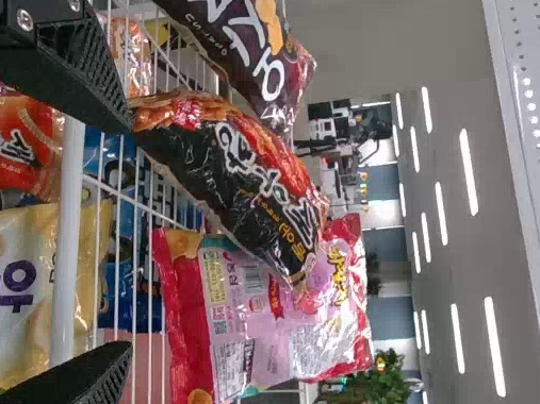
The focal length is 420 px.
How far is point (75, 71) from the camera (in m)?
0.13
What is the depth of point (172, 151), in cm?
32.8
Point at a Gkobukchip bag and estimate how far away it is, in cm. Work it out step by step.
Position in the image: (234, 166)
Edge pixels: (155, 95), (316, 246)
Size in the image = sqrt((316 - 155)^2 + (246 - 95)^2) = 221 px
Actual size ≈ 19.0 cm
Distance = focal length * actual size / size in the image = 420 * 19.0 / 221 = 36.1 cm
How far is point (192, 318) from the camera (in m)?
0.36
